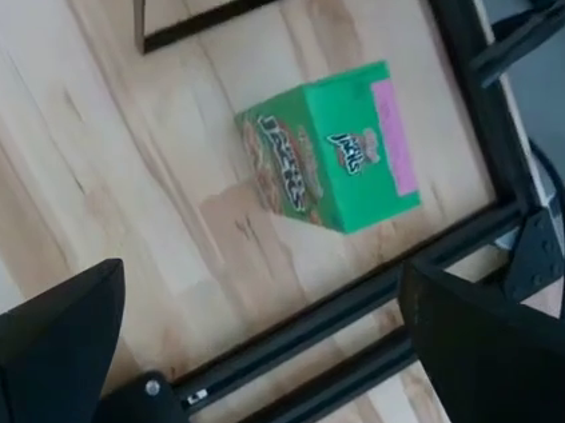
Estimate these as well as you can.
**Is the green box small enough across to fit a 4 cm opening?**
Nope

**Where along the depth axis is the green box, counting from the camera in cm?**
19.4

